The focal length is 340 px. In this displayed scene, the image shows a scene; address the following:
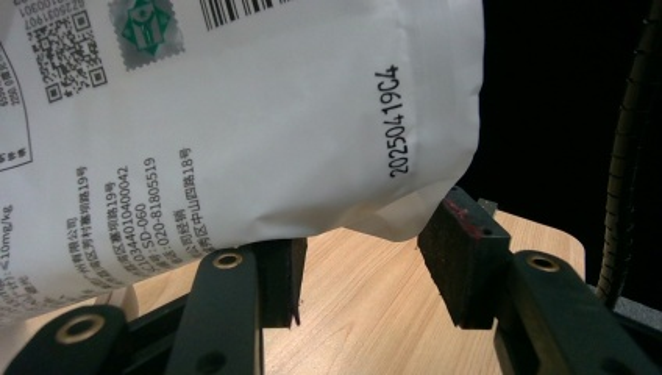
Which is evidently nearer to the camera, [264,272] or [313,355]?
[264,272]

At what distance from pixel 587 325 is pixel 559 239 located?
1.073 ft

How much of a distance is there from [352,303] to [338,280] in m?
0.025

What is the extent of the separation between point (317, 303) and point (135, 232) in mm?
186

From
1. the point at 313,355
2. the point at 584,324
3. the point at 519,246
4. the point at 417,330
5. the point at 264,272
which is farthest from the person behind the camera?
the point at 519,246

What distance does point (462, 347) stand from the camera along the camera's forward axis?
21.2cm

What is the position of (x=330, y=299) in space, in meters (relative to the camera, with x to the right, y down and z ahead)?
(-0.001, 0.079, 0.241)

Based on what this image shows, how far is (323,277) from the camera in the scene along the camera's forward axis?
26.0 cm

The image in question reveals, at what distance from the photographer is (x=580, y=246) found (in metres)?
0.317

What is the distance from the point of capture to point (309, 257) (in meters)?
0.281

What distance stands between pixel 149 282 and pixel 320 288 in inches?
4.91

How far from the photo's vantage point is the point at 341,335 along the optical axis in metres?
0.215

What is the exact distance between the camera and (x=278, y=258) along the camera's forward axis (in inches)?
2.85

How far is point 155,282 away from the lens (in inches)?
9.64

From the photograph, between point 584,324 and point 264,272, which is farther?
point 264,272

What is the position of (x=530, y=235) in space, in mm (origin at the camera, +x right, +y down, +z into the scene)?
(193, 46, 328)

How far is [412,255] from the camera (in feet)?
0.952
